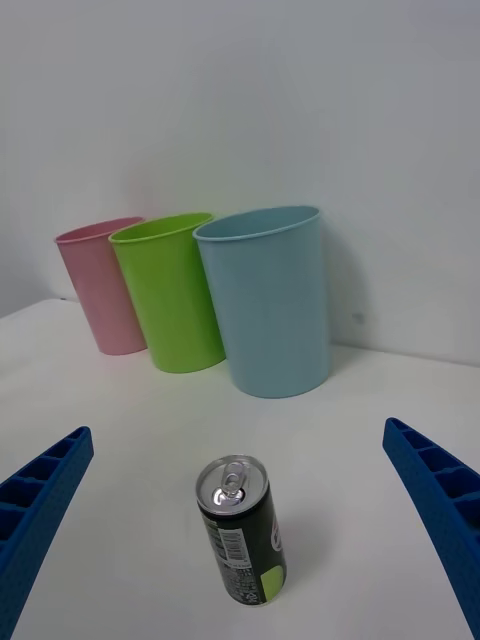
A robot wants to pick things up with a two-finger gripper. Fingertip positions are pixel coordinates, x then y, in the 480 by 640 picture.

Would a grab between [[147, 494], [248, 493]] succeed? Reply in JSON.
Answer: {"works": false, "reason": "finger_hits_object"}

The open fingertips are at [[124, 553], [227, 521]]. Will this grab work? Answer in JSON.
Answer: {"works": false, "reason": "finger_hits_object"}

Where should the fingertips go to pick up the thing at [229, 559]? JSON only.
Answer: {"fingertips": [[188, 526], [286, 496]]}

